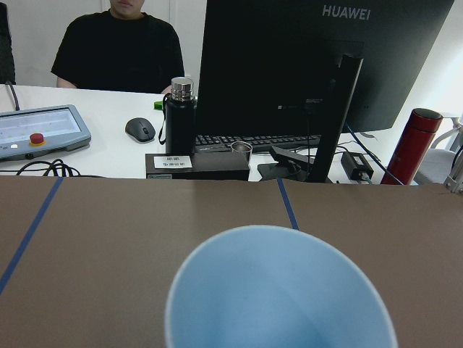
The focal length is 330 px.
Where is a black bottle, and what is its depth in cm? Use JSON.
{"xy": [179, 117], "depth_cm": 70.7}
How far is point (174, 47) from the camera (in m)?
1.441
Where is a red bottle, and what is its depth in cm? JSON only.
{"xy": [411, 148], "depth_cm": 73.4}
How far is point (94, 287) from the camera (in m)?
0.404
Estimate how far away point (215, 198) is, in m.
0.572
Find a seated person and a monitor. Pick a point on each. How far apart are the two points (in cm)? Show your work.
Seated person: pixel (119, 47), depth ≈ 136.7 cm
Monitor: pixel (318, 65), depth ≈ 66.5 cm
Difference across the image ≈ 69.9 cm
Depth difference = 136.7 - 66.5 = 70.2 cm
Straight-line distance = sqrt(difference across the image^2 + depth difference^2) = sqrt(69.9^2 + 70.2^2) = 99.1 cm
